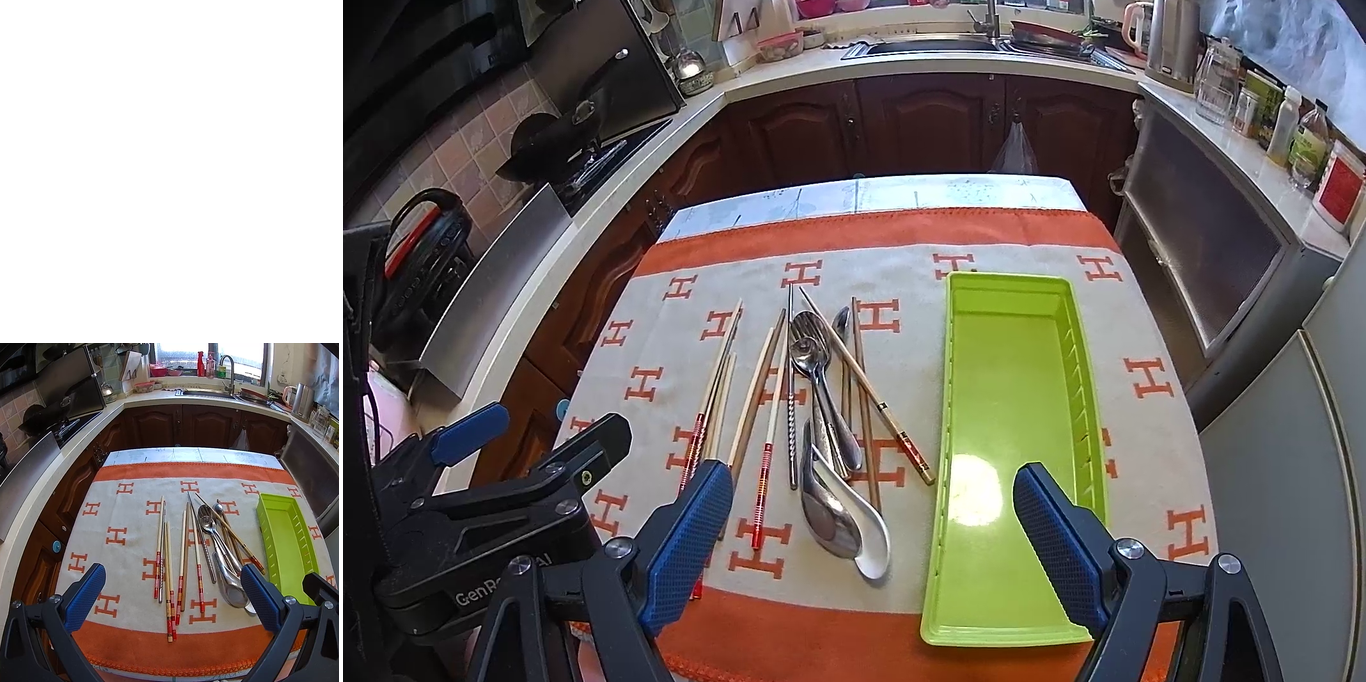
which farther the U-shaped kitchen counter @ (198, 399) or the lime green tray @ (287, 541) - the U-shaped kitchen counter
the U-shaped kitchen counter @ (198, 399) to the lime green tray @ (287, 541) straight line - 33 inches
the spot at (64, 504) depth value - 17 inches
depth reading for the spot at (252, 502) - 15 inches
distance from camera to the spot at (83, 605) - 3 inches
the spot at (252, 502) / the spot at (136, 467) distance - 14 inches
